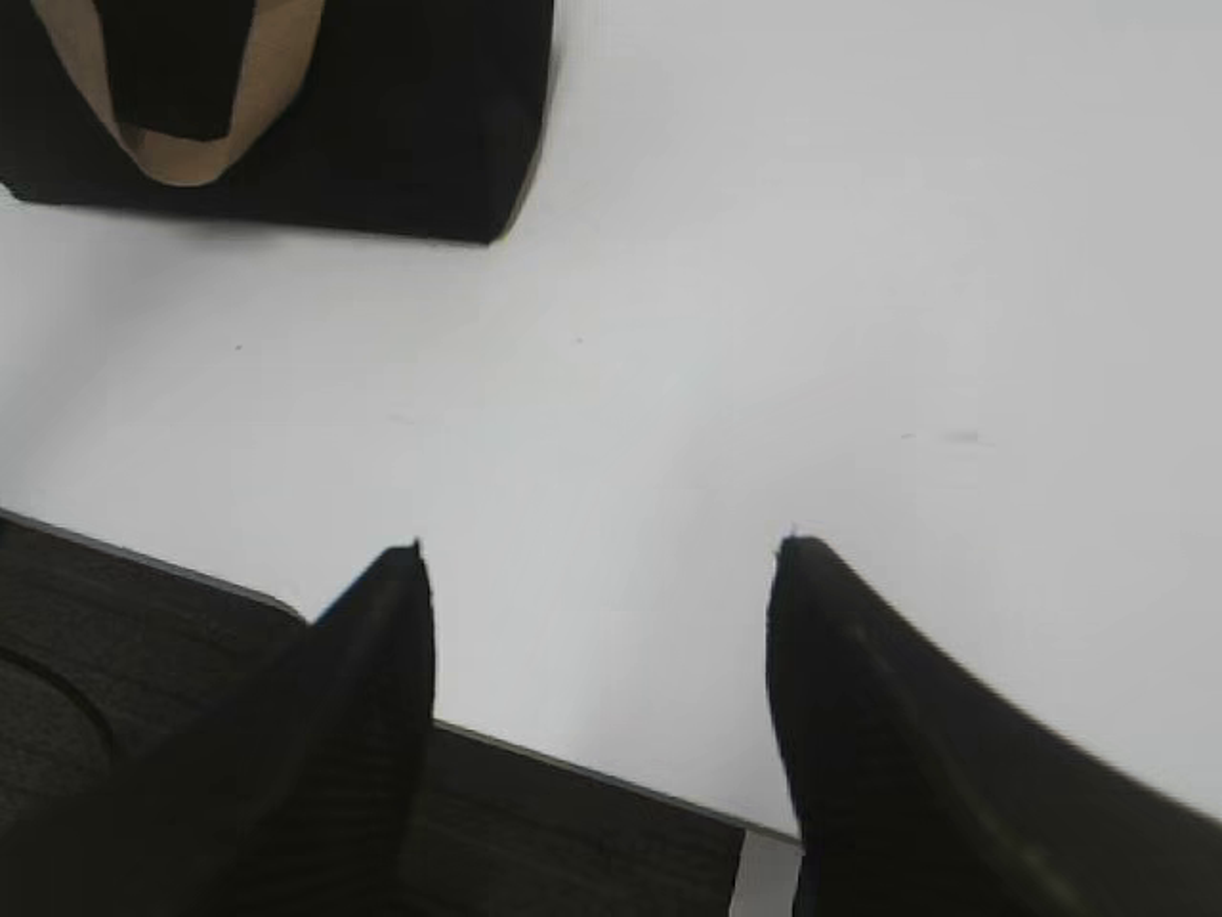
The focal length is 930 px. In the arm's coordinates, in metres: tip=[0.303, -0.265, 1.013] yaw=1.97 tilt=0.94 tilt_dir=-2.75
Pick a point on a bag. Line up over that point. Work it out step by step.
Bag: at (384, 115)
Spot straight below the gripper: (586, 826)
Gap right in the image ≈ -0.086 m
Gap up in the image ≈ 0.270 m
Image right, in the arm's axes = (cos(yaw), sin(yaw)) = (cos(1.97), sin(1.97)) = (-0.389, 0.921)
Image up, in the arm's axes = (-sin(yaw), cos(yaw)) = (-0.921, -0.389)
Move = gap right × image right + gap up × image up = -0.086 × (-0.389, 0.921) + 0.270 × (-0.921, -0.389) = (-0.215, -0.184) m
Goal = tip + move = (0.303, -0.265) + (-0.215, -0.184) = (0.088, -0.449) m
Length of the move = √((-0.215)² + (-0.184)²) = 0.283 m
Lined up to begin with (within 0.02 m)? 0.283 ≥ 0.02, so no
